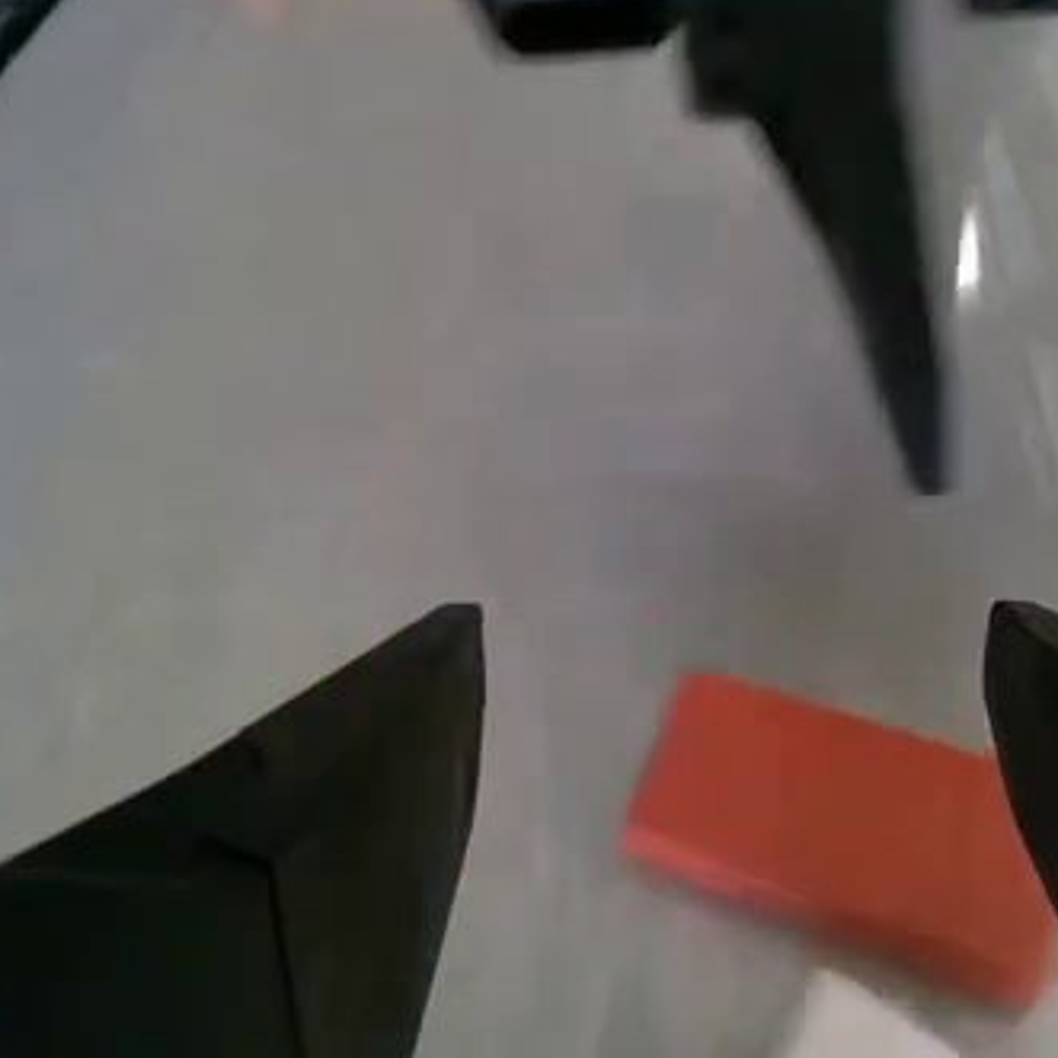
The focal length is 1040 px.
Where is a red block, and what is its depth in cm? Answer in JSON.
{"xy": [813, 813], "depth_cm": 15.4}
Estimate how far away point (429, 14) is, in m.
0.349
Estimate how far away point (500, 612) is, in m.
0.201
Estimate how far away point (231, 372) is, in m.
0.255
